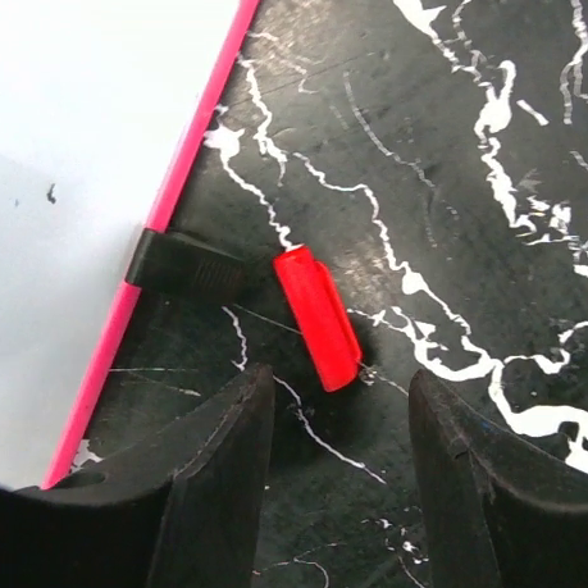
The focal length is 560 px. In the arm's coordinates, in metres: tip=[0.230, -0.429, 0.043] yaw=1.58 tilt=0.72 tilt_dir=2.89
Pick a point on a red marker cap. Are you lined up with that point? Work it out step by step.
Red marker cap: pixel (318, 318)
Where the gripper would land if lowered straight down: (330, 367)
Offset right in the image ≈ -0.003 m
Offset up in the image ≈ 0.014 m
Image right, in the arm's axes = (cos(yaw), sin(yaw)) = (cos(1.58), sin(1.58)) = (-0.009, 1.000)
Image up, in the arm's axes = (-sin(yaw), cos(yaw)) = (-1.000, -0.009)
Move = offset right * image right + offset up * image up = -0.003 * (-0.009, 1.000) + 0.014 * (-1.000, -0.009) = (-0.014, -0.003) m
Goal = tip + move = (0.230, -0.429) + (-0.014, -0.003) = (0.216, -0.432) m
Length of the move = sqrt((-0.014)^2 + (-0.003)^2) = 0.014 m
Lined up (within 0.02 m)? 0.014 < 0.02, so yes
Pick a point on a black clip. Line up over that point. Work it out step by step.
Black clip: pixel (186, 264)
Where the gripper would land if lowered straight down: (330, 367)
Offset right in the image ≈ -0.037 m
Offset up in the image ≈ 0.032 m
Image right, in the arm's axes = (cos(yaw), sin(yaw)) = (cos(1.58), sin(1.58)) = (-0.009, 1.000)
Image up, in the arm's axes = (-sin(yaw), cos(yaw)) = (-1.000, -0.009)
Move = offset right * image right + offset up * image up = -0.037 * (-0.009, 1.000) + 0.032 * (-1.000, -0.009) = (-0.032, -0.037) m
Goal = tip + move = (0.230, -0.429) + (-0.032, -0.037) = (0.198, -0.466) m
Length of the move = sqrt((-0.032)^2 + (-0.037)^2) = 0.049 m
Lined up before moving (within 0.02 m)? 0.049 >= 0.02, so no
